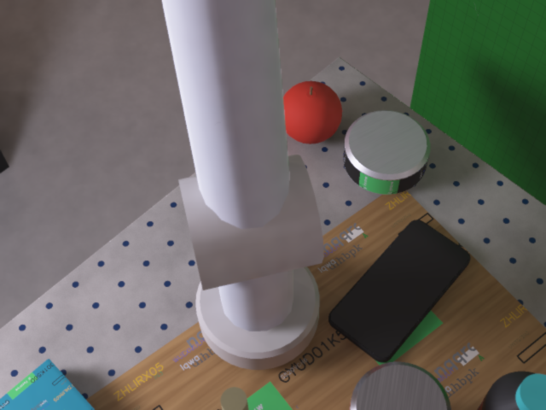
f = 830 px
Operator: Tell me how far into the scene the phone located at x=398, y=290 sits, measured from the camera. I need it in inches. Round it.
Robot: 30 inches.
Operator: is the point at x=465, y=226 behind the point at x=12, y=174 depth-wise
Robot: Nope.
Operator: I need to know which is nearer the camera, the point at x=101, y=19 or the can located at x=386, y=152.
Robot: The can located at x=386, y=152.
